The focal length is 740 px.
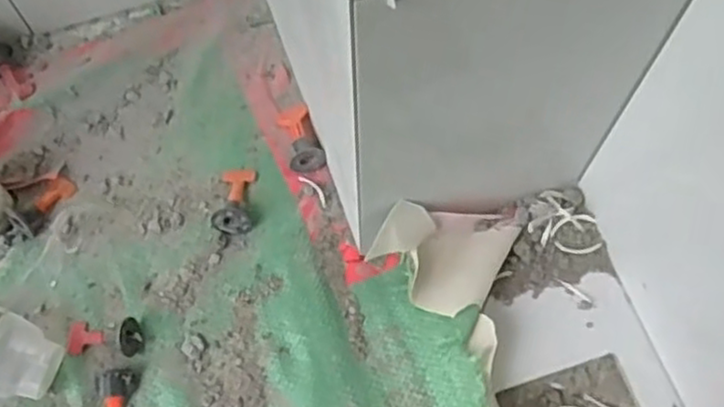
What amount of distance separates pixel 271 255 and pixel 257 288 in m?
0.03

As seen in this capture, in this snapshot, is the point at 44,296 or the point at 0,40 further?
the point at 0,40

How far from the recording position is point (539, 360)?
0.58m

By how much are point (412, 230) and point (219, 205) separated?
177mm

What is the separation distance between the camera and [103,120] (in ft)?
2.21

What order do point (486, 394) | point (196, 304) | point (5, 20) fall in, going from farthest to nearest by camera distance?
point (5, 20) → point (196, 304) → point (486, 394)

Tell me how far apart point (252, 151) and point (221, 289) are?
0.13 metres

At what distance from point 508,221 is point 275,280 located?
198mm

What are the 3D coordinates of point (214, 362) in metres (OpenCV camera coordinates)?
(-0.117, 0.126, 0.577)

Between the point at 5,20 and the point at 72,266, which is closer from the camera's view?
the point at 72,266

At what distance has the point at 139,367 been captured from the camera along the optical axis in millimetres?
573

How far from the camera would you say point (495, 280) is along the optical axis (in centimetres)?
60.0

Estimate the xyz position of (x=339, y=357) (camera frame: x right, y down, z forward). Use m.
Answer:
(-0.018, 0.120, 0.573)

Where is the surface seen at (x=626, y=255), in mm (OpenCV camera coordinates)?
(236, 47, 670)

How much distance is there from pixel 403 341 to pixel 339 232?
0.356 feet

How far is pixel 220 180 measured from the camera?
2.103 ft

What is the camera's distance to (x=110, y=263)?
613mm

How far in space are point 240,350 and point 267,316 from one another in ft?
0.11

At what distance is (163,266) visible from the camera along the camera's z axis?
0.61m

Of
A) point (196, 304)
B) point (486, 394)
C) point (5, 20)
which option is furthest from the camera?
point (5, 20)

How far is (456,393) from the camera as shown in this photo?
55.3cm

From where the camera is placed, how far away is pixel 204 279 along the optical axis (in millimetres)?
605
